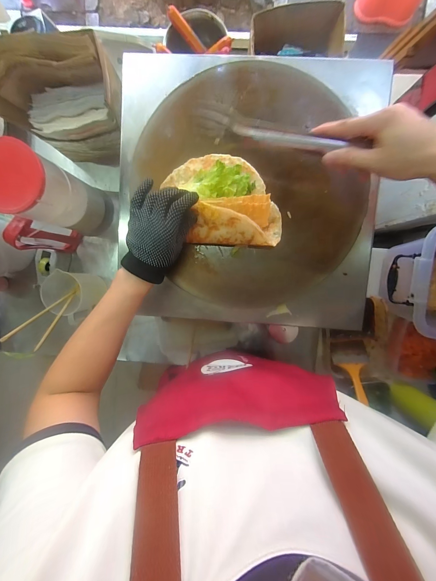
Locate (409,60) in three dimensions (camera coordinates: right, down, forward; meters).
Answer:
(0.474, -0.570, 0.597)

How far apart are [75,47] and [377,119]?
47.4 centimetres

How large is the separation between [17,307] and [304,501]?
83.3 cm

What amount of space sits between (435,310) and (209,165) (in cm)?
62.9

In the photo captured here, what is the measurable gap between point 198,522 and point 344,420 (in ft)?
0.529

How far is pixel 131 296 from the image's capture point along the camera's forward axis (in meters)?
0.339

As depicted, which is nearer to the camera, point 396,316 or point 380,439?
point 380,439

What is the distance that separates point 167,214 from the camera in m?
0.312

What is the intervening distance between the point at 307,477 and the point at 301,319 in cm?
27.5

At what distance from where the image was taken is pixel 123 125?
1.408 ft

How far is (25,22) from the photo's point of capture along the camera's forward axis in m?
0.493

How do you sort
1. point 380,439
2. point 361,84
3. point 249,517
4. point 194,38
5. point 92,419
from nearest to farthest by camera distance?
point 249,517
point 380,439
point 92,419
point 361,84
point 194,38

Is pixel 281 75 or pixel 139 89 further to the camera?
pixel 139 89

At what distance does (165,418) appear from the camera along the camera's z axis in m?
0.257

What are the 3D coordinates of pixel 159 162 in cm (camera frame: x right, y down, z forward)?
(-9.8, -21.4, 40.4)

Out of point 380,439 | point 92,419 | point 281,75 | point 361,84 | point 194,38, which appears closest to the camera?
point 380,439

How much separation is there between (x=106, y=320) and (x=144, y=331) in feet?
1.130

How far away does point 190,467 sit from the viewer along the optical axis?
8.62 inches

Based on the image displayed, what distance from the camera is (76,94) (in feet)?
1.503

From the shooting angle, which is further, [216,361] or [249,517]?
[216,361]

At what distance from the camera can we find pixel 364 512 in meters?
0.173

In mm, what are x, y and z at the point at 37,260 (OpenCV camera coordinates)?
(-442, -75, 592)

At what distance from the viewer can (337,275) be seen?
0.438m
